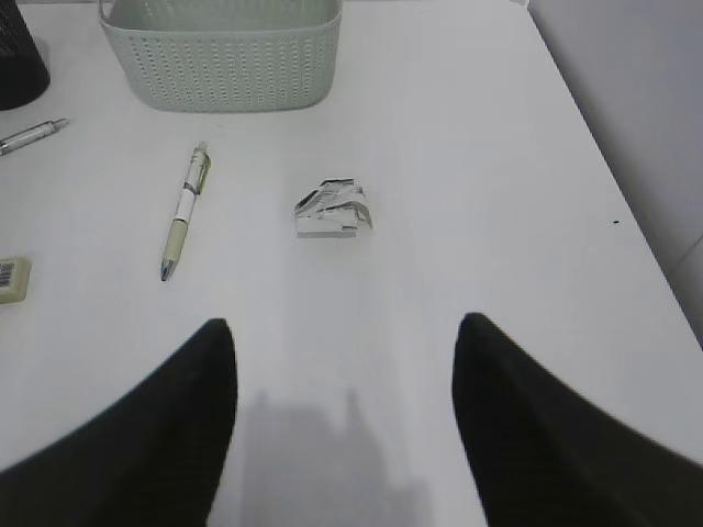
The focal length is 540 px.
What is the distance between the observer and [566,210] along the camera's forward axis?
446mm

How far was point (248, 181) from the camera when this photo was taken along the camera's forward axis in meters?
0.456

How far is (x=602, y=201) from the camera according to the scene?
45.3 cm

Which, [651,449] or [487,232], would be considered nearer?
[651,449]

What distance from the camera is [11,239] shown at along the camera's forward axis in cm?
41.2

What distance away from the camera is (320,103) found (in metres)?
0.521

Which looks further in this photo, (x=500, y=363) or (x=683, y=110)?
(x=683, y=110)

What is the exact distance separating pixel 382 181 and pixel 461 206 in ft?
0.229

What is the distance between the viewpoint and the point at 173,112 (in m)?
0.506

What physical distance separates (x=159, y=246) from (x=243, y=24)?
0.927 ft

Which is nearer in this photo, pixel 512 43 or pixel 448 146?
pixel 448 146

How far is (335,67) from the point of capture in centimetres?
51.4

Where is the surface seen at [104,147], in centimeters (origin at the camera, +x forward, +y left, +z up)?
(47.5, 21.7, 8.4)

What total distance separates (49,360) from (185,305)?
89 mm

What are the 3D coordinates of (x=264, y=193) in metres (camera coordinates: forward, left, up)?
(0.448, 0.074, 0.041)

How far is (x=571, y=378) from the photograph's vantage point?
0.356 m

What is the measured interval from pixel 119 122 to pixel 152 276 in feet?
0.591
